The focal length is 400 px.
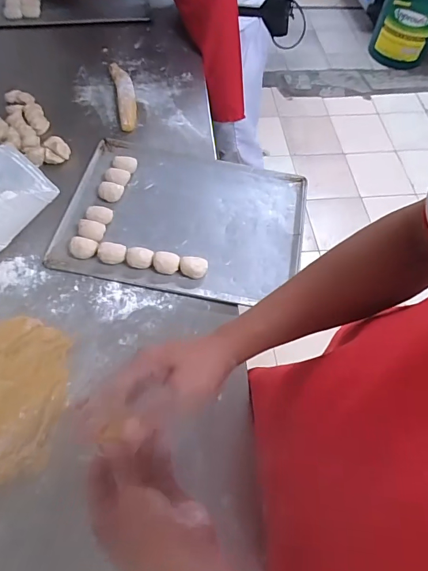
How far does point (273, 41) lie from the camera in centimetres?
110.8

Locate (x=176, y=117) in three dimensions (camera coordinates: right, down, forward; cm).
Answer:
(-9.1, -40.8, 93.1)

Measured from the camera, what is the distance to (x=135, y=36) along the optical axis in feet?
3.55

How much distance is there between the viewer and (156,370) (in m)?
0.39

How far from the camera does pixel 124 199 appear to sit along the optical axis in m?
0.79

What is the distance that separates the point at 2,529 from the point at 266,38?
1.24 metres

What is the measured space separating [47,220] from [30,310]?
199mm

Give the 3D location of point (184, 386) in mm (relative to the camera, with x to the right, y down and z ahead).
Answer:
(-28, 94, 387)

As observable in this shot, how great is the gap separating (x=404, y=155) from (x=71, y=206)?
199.2 centimetres

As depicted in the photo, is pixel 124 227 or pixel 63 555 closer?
pixel 63 555

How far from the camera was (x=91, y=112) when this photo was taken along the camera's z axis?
92.9cm

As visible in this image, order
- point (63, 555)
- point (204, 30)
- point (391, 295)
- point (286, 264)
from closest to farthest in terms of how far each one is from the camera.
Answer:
1. point (391, 295)
2. point (63, 555)
3. point (286, 264)
4. point (204, 30)

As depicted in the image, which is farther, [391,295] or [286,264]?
[286,264]

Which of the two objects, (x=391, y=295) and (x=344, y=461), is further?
(x=391, y=295)

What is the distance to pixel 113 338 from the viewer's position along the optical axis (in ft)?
2.18

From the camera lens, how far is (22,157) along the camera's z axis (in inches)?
28.97

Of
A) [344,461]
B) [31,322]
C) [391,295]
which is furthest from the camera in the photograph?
[31,322]

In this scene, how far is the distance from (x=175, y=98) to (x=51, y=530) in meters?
0.90

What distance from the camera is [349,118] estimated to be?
7.112 feet

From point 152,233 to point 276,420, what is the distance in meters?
0.45

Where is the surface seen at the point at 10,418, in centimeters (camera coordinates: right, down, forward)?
(-27.9, 17.9, 56.6)

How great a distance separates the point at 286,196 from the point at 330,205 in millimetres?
1181

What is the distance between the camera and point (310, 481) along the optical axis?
0.34 metres
